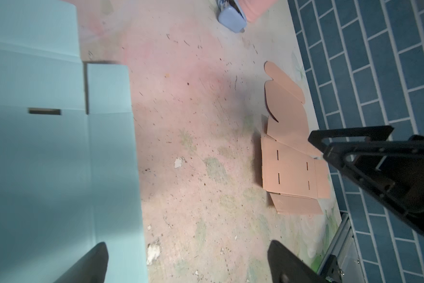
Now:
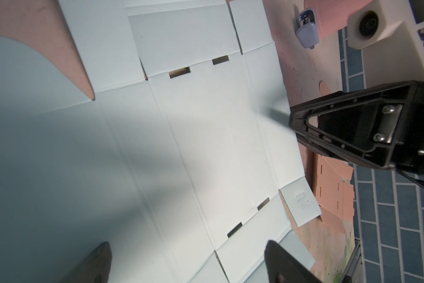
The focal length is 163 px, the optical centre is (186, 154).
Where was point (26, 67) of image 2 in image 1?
out of view
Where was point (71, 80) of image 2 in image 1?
out of view
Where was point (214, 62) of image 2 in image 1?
moved
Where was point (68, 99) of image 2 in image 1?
out of view
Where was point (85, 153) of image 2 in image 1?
out of view
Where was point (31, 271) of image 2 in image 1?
out of view
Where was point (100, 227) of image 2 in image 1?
out of view
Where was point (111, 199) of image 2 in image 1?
out of view
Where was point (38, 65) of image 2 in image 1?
out of view
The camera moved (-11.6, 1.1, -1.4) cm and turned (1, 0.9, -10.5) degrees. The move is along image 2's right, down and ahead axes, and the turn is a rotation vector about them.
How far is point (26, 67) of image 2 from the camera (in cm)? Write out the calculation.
Match in image 1: out of view, so can't triangulate
Depth by eye ≈ 8.4 cm
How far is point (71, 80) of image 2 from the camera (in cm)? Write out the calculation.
Match in image 1: out of view, so can't triangulate
Depth by eye ≈ 9.5 cm
